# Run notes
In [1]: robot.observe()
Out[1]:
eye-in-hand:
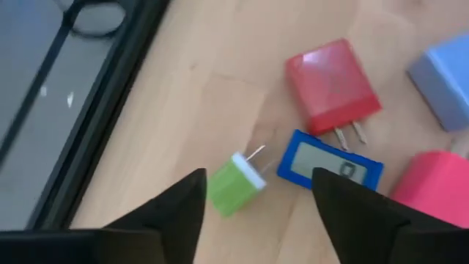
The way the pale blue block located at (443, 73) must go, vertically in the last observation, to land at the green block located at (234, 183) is down.
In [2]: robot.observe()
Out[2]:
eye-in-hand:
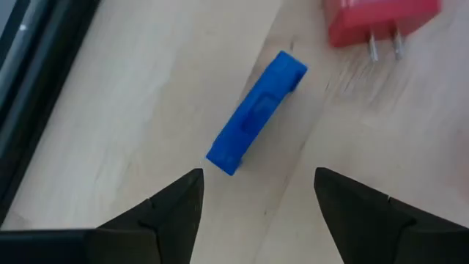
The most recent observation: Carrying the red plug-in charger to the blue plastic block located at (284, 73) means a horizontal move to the left in the frame.
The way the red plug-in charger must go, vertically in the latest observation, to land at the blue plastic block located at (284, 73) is down.
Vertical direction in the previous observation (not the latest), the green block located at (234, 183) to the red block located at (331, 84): up.
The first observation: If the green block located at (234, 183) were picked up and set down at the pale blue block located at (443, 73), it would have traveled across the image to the right.
